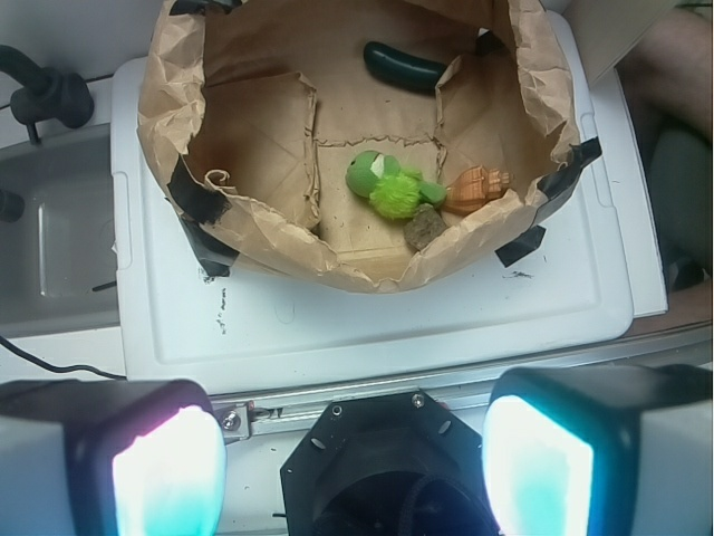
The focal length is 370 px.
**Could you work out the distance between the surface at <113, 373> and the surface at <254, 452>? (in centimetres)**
That's roughly 13.3 cm.

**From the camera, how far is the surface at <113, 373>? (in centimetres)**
About 29.2 cm from the camera.

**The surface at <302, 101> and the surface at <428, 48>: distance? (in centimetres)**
It comes to 11.3 cm.

